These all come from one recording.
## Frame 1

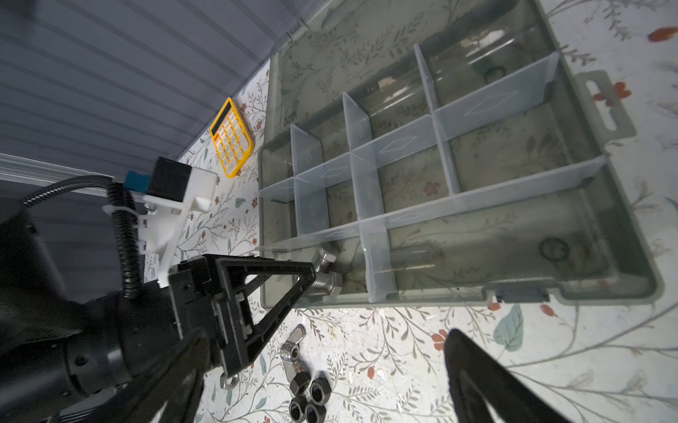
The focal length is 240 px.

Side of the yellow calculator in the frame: left.
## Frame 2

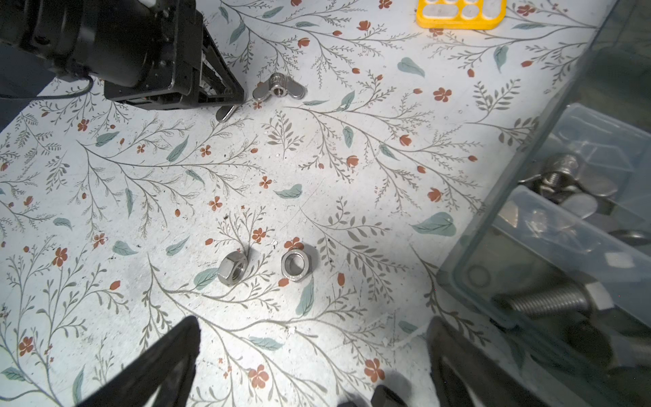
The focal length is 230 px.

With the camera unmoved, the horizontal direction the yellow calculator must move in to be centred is left.
